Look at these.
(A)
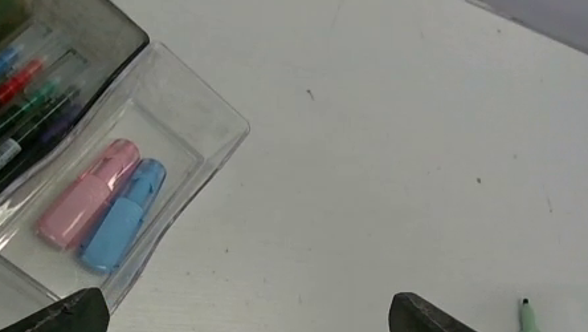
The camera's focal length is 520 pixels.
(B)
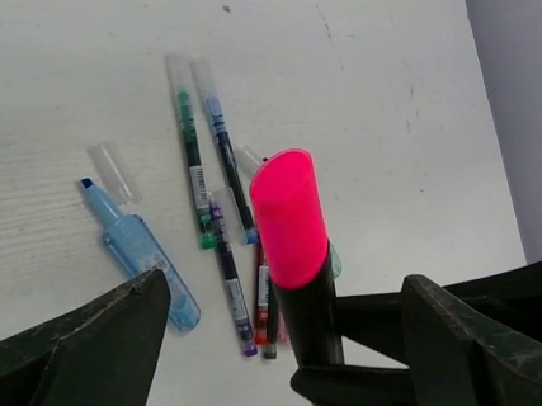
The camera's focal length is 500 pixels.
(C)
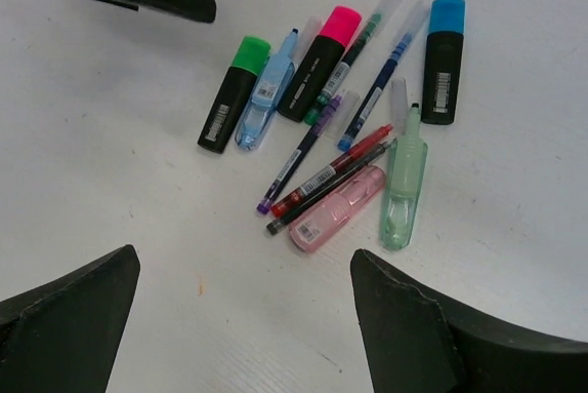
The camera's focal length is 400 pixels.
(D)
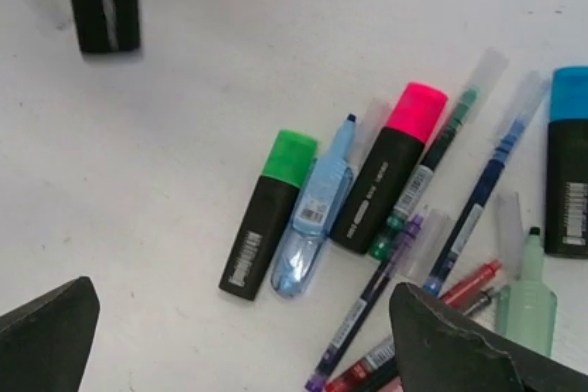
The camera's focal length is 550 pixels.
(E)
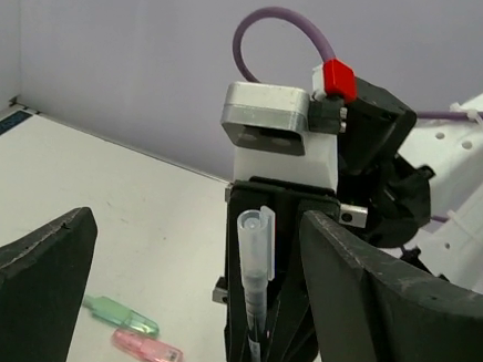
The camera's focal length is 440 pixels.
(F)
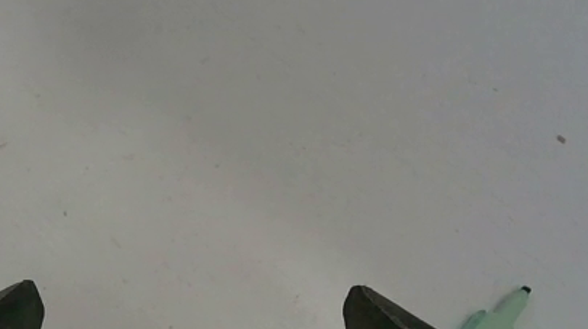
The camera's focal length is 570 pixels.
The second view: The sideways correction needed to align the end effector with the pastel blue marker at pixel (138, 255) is 9.6 cm left.
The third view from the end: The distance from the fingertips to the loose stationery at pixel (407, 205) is 18.7 cm.
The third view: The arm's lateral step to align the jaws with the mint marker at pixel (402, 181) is 11.1 cm right.
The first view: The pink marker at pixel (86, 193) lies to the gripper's left.
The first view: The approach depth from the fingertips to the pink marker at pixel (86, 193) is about 14.8 cm.
